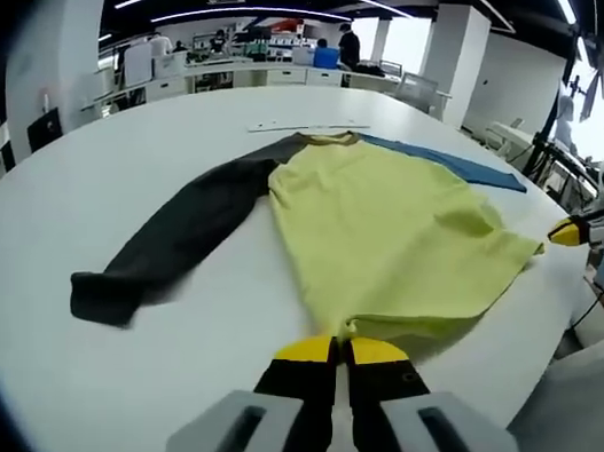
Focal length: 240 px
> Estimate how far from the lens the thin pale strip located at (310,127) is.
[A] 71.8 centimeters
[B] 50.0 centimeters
[B] 50.0 centimeters
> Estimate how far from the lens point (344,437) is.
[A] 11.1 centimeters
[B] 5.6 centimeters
[A] 11.1 centimeters
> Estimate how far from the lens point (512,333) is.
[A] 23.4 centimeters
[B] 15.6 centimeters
[B] 15.6 centimeters
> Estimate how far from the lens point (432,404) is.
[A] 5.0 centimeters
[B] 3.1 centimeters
[A] 5.0 centimeters
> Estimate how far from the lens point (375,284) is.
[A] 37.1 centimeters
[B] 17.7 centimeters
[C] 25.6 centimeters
[B] 17.7 centimeters
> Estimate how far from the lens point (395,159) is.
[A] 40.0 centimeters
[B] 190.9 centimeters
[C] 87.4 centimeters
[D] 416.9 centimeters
[A] 40.0 centimeters
